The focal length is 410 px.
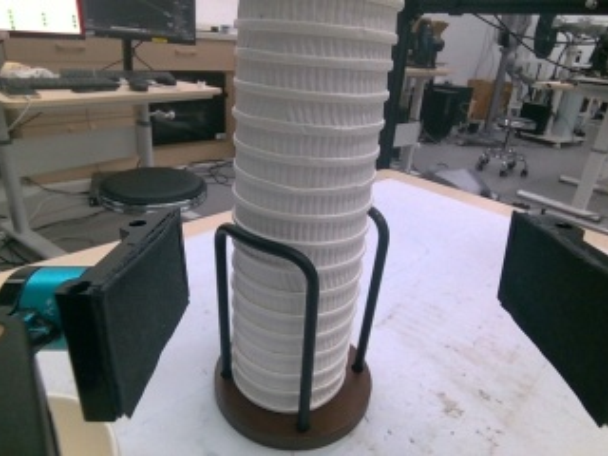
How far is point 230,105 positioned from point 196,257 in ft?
8.67

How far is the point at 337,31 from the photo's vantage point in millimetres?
167

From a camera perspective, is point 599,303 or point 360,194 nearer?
point 599,303

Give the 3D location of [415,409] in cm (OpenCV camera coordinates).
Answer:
(7.5, 12.2, 27.6)

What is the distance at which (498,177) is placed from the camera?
10.119ft

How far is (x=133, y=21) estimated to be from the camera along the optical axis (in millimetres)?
1680

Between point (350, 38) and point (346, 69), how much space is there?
0.039ft

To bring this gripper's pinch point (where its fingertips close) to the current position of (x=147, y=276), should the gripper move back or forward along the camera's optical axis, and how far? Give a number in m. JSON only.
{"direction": "back", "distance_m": 0.034}

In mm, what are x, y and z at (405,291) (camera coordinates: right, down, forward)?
(101, 63, 408)

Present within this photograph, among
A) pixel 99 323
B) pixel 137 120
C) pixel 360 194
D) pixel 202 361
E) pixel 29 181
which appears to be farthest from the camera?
pixel 29 181

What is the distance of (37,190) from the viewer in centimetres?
220.4

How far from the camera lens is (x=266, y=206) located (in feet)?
0.66

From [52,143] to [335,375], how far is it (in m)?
1.80

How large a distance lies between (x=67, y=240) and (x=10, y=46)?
960 mm

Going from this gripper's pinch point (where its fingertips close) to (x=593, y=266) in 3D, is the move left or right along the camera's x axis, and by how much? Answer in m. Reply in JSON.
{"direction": "right", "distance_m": 0.038}

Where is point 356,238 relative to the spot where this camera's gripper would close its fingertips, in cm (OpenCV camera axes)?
(1.7, -0.2, 10.3)

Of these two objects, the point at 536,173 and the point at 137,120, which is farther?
the point at 536,173

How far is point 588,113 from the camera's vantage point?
14.989 ft

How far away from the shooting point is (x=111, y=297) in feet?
0.22

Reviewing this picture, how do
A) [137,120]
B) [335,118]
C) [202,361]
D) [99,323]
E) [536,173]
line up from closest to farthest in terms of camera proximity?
[99,323] → [335,118] → [202,361] → [137,120] → [536,173]

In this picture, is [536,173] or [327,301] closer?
[327,301]

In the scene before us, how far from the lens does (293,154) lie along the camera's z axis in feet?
0.62

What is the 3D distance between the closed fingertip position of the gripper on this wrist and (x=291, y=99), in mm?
92

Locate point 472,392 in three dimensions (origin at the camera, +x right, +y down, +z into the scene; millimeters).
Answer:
(121, 118, 294)

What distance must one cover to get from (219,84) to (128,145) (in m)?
1.03

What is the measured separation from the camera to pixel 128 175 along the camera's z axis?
1.30 meters

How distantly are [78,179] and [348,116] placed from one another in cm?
256.2
